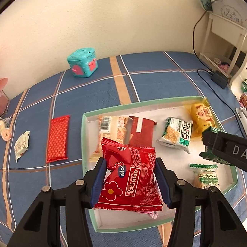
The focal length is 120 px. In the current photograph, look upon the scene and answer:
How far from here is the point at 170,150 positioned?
0.212 metres

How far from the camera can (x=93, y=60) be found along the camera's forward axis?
1.116 ft

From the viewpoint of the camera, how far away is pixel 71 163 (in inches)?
8.49

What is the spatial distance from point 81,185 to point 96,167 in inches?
1.02

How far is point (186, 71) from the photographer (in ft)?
1.147

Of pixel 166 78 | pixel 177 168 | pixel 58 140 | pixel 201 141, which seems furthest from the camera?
pixel 166 78

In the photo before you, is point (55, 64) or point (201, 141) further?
point (55, 64)

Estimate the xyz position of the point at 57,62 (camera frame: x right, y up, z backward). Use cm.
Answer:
(-29.3, 27.2, -40.8)

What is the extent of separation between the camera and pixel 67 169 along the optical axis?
0.687ft

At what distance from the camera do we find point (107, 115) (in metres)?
0.232

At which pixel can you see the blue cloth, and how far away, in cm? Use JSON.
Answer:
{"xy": [148, 76], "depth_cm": 33.2}

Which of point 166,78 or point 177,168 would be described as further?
point 166,78

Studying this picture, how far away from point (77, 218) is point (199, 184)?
0.630 ft

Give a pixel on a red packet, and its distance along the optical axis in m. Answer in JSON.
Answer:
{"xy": [129, 180], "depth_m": 0.091}

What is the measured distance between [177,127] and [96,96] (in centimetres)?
21.6

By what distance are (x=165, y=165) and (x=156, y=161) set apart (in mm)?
116

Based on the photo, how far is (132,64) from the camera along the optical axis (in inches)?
14.73

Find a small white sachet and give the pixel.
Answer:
(21,145)

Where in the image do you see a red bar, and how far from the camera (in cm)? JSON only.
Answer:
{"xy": [58, 138], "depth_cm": 23.8}

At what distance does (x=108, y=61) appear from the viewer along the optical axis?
404 mm

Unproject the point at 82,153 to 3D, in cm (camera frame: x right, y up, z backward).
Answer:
(-7.2, -5.2, -19.4)

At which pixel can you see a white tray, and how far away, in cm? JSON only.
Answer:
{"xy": [177, 105], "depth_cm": 26.2}
